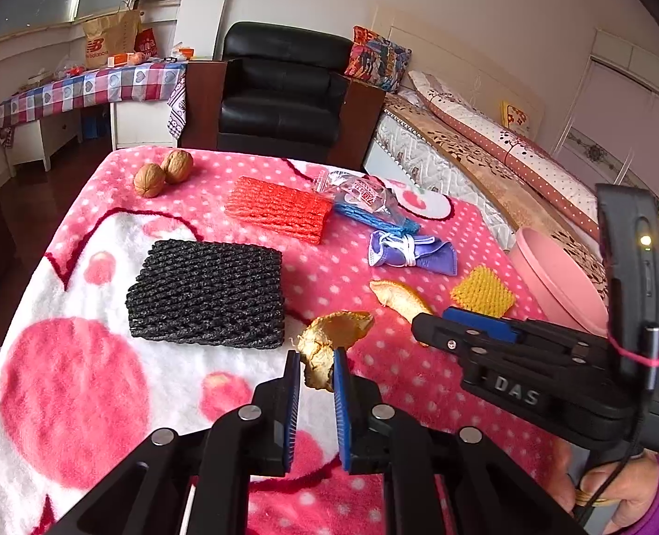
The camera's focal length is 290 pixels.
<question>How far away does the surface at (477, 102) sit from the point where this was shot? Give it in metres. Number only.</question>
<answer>1.741</answer>
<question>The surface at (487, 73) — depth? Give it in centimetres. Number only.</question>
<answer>159.0</answer>
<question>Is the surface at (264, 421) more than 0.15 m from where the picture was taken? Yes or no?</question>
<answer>No.</answer>
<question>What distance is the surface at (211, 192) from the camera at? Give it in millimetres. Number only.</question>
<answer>266</answer>
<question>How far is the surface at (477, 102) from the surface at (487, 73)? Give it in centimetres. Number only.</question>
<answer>28.4</answer>
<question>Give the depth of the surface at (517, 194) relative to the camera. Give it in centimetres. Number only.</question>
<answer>64.2</answer>
